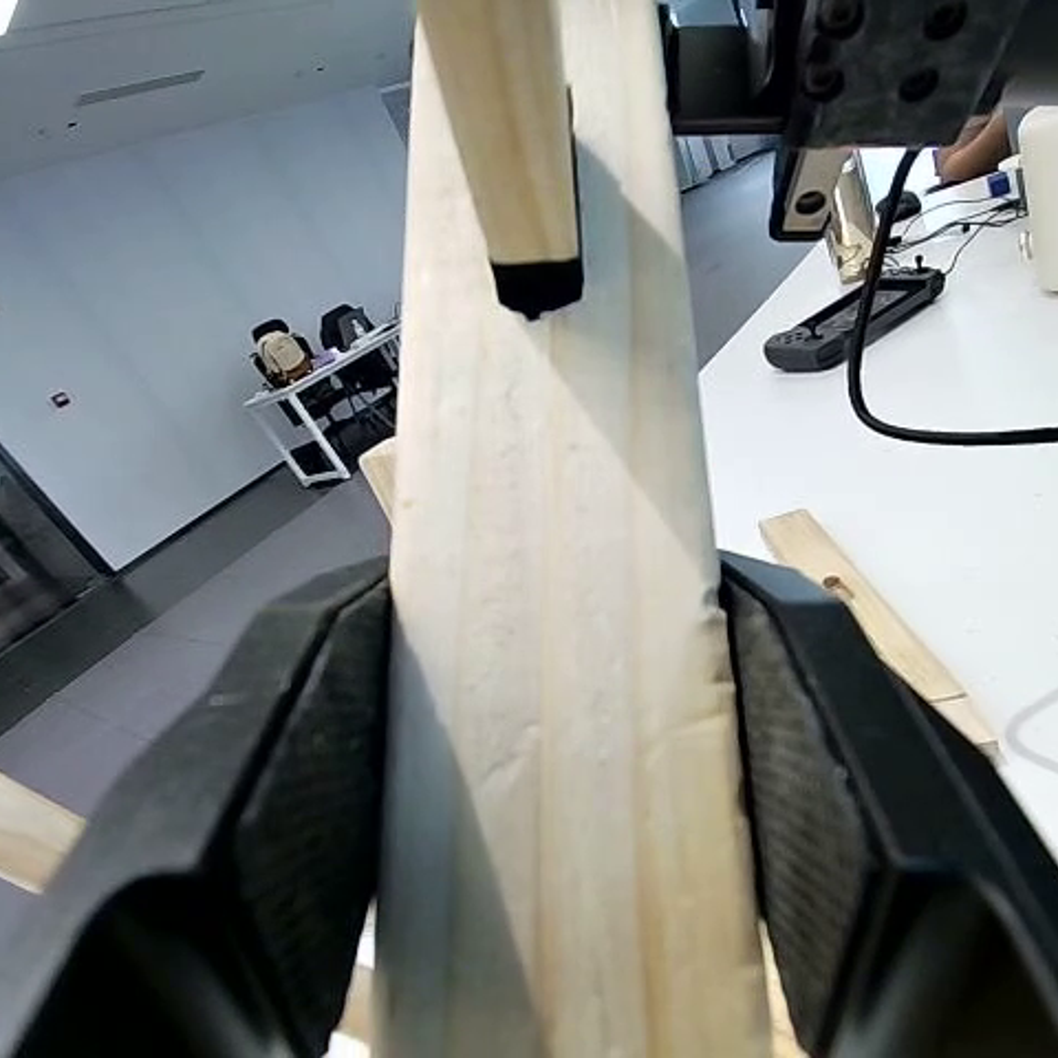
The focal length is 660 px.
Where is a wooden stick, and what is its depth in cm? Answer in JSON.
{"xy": [569, 880], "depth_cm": 7.1}
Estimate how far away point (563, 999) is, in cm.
7.0
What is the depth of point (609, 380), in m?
0.087
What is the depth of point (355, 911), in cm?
6.8
